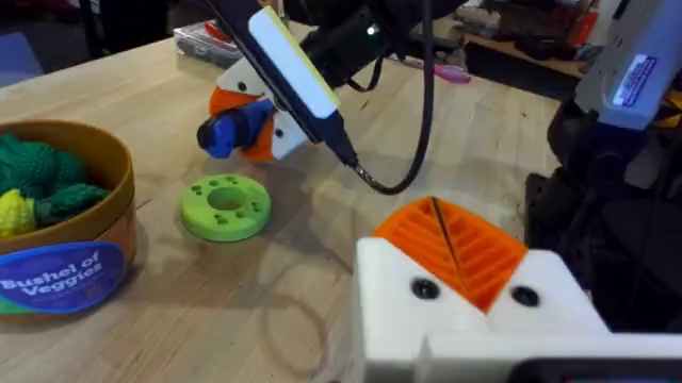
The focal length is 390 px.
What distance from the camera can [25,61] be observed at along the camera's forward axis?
1.369m

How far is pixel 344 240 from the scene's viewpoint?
40.3cm

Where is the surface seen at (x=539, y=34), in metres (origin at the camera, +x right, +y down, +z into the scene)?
(0.989, -0.789, 1.901)

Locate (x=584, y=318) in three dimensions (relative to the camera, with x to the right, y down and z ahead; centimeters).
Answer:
(6.8, 3.4, 10.7)

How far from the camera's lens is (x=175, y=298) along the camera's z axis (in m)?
0.316

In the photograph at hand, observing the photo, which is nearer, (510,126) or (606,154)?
(606,154)

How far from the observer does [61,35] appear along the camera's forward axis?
274.5 cm

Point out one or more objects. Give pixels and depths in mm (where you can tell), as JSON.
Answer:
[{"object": "green ring", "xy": [225, 207]}, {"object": "screwdriver", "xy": [222, 132], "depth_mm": 413}]

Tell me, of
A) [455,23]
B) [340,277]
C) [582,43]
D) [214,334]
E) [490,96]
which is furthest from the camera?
[582,43]

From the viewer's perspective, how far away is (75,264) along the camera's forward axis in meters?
0.253

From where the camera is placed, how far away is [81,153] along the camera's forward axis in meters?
0.325

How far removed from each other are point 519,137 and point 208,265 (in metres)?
0.571

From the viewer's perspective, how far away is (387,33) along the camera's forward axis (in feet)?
1.203

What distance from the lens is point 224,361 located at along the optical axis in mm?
283

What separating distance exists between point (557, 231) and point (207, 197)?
394 millimetres

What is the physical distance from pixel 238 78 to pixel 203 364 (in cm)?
28.9

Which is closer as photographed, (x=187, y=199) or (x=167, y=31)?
(x=187, y=199)

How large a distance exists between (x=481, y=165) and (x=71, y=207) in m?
0.508
